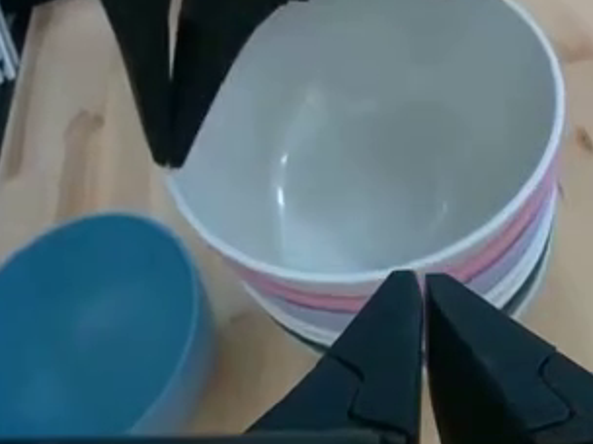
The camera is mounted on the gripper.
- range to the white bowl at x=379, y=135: 12 inches.
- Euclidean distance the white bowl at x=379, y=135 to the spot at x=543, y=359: 9 inches.
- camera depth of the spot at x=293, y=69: 12 inches.
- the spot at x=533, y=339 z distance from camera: 3 inches.
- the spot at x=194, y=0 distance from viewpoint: 8 inches.
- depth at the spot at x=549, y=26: 18 inches.
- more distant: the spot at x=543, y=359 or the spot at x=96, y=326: The spot at x=96, y=326.
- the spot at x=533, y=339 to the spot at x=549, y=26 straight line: 17 inches.
